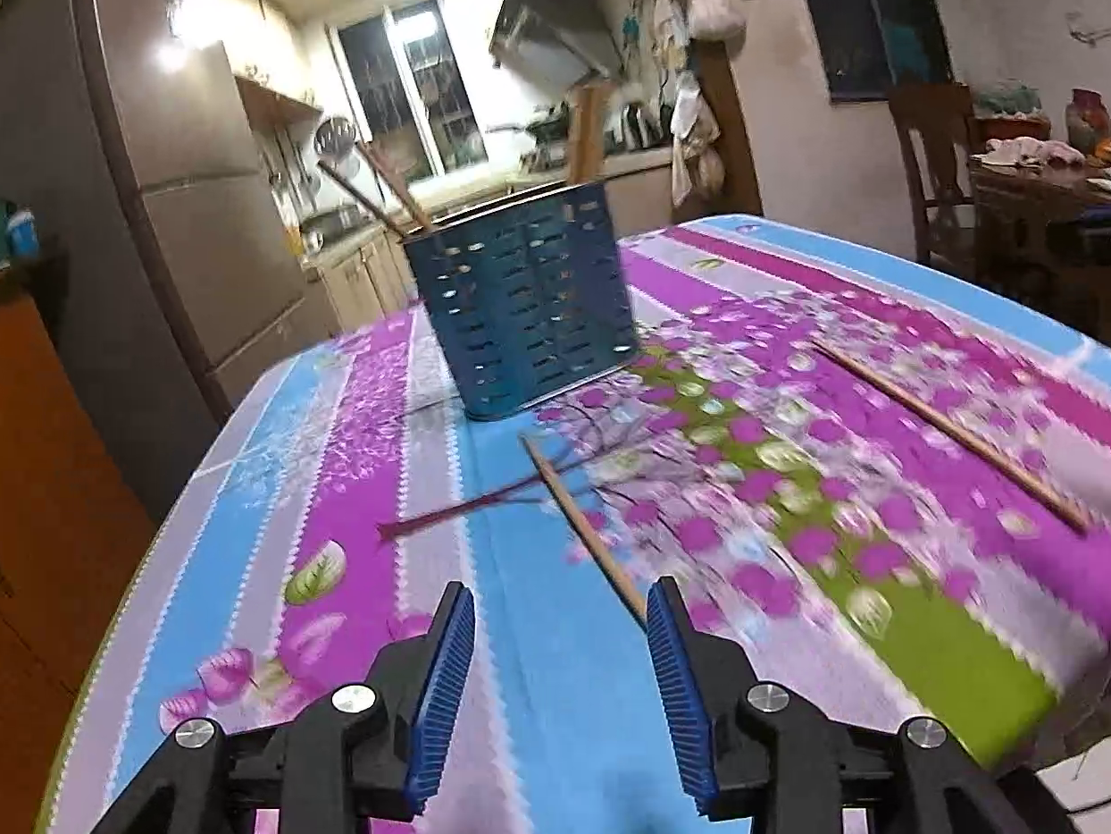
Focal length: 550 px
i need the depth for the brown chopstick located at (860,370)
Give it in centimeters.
Approx. 31 cm.
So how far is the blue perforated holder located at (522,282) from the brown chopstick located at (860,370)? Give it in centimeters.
Approx. 23 cm.
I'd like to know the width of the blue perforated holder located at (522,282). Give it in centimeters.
Approx. 14 cm.
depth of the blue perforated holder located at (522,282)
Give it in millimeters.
Approx. 354 mm.
